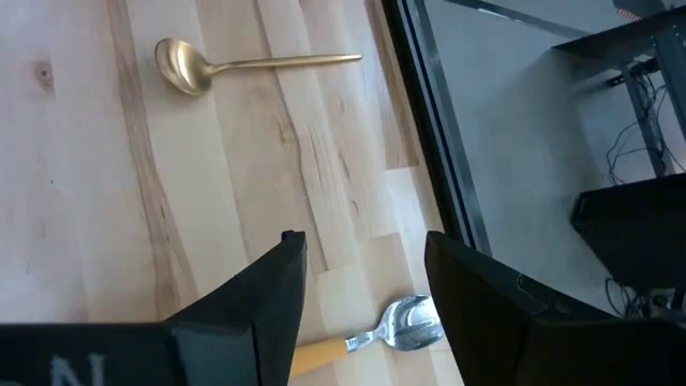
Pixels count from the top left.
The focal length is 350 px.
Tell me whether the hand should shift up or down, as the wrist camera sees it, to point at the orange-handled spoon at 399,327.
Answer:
down
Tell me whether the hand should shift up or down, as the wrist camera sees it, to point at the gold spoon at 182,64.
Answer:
up
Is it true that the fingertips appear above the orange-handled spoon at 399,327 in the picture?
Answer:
yes
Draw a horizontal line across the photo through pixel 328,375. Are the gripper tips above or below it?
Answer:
above
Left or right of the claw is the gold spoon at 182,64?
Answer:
left
